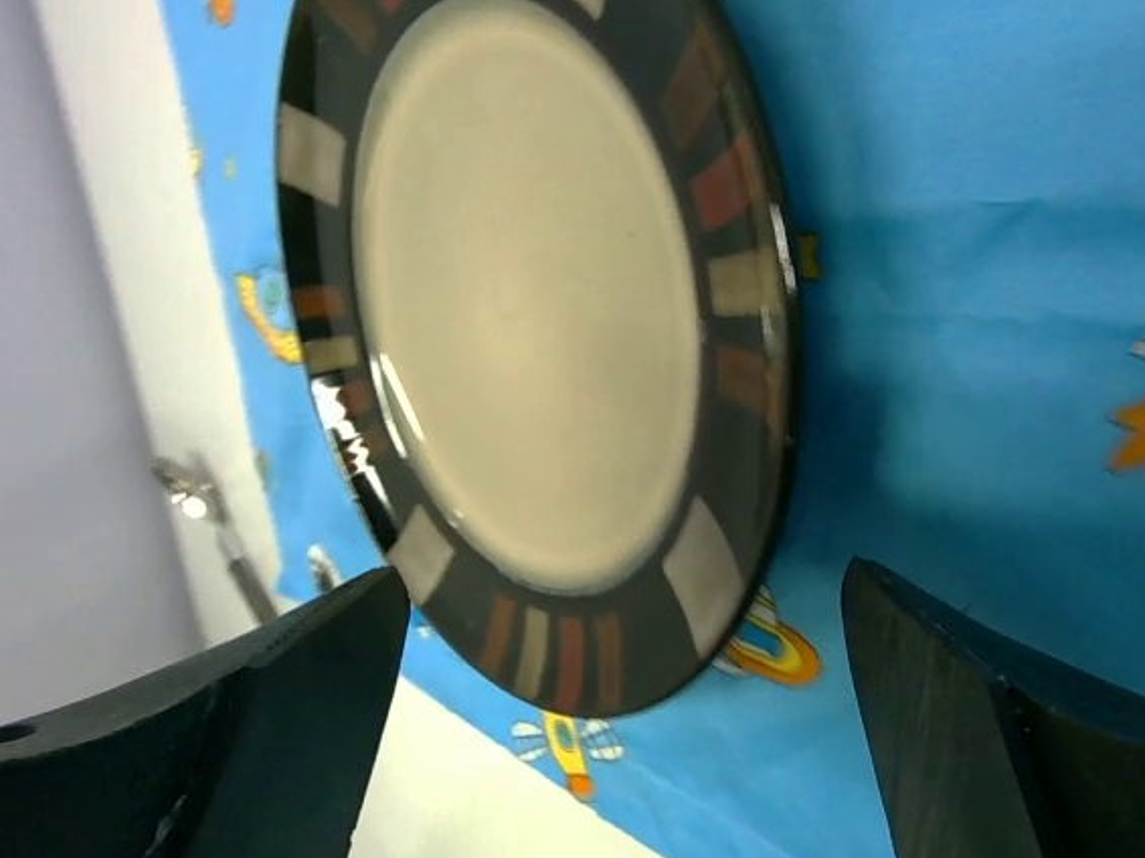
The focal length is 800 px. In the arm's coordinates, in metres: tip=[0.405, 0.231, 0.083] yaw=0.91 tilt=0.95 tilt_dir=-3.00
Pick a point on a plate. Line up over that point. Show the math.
Plate: at (537, 258)
Where the gripper would land: (721, 543)
Gap right in the picture ~ -0.072 m
Gap up in the picture ~ 0.058 m
Picture right, in the arm's axes = (cos(yaw), sin(yaw)) = (cos(0.91), sin(0.91)) = (0.614, 0.790)
Picture up, in the arm's axes = (-sin(yaw), cos(yaw)) = (-0.790, 0.614)
Move = gap right * picture right + gap up * picture up = -0.072 * (0.614, 0.790) + 0.058 * (-0.790, 0.614) = (-0.090, -0.021) m
New position = tip + move = (0.405, 0.231) + (-0.090, -0.021) = (0.315, 0.210) m
Distance to move = sqrt((-0.090)**2 + (-0.021)**2) = 0.092 m
Lined up before the move (within 0.02 m)? 0.092 >= 0.02, so no
